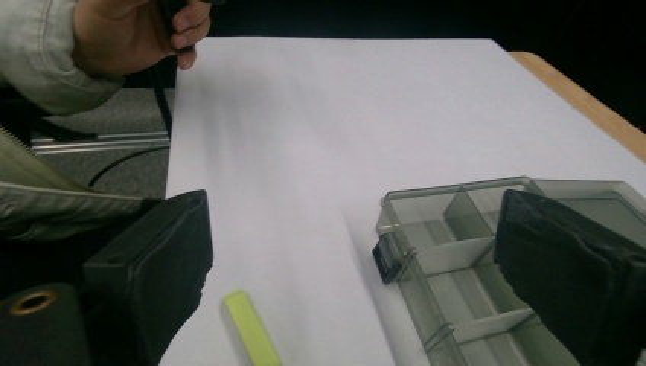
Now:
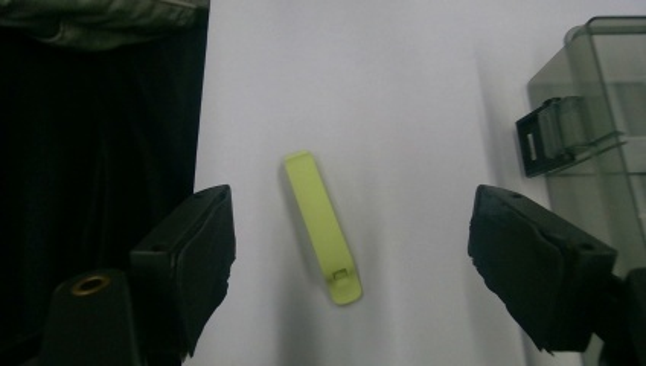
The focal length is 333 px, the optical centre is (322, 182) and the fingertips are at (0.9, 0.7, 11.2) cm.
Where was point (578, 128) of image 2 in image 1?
[396, 249]
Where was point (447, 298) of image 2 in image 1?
out of view
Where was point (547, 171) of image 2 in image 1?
[393, 278]
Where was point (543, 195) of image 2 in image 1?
[400, 297]
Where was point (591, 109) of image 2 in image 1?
[399, 238]
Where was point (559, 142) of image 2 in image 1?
[391, 258]
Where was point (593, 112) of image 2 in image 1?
[400, 239]
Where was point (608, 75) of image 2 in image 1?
[401, 220]
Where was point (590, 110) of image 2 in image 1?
[398, 239]
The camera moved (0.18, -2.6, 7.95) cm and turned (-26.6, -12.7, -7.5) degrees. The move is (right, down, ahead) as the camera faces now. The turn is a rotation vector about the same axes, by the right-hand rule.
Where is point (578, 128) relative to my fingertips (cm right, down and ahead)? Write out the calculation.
Match in image 1: (396, 249)
Lens distortion: small
With the camera's turn undone = (396, 249) rotated by (26.6, 12.7, 7.5) degrees = (481, 106)
Disparity in x = 481 - 578 = -97 px
Pixels from centre = 481 - 322 = 159 px
Depth = (focal length * move right - pixels from centre * move ahead) / disparity = (333 * 0.18 - 159 * 7.95) / (-97) = (59.94 - 1264.05) / (-97) = -1204.11 / (-97) = 12.4 cm
Right of the camera: about 9.7 cm
Down from the camera: about -2.0 cm
From the fingertips = (right, down, depth) - fingertips = (9.7, -2.0, 12.4) - (0.9, 0.7, 11.2) = (8.8, -2.7, 1.2) cm
Between the fingers? no
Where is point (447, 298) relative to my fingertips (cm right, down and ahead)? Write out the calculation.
Match in image 1: out of view, so can't triangulate
Estimated depth: about 13.9 cm
Right of the camera = (x - centre x) * depth / focal length = (447 - 322) * 13.9 / 333 = 5.2 cm
Down from the camera = (y - centre y) * depth / focal length = (298 - 182) * 13.9 / 333 = 4.8 cm
From the fingertips = (right, down, depth) - fingertips = (5.2, 4.8, 13.9) - (0.9, 0.7, 11.2) = (4.3, 4.1, 2.7) cm
Between the fingers? no
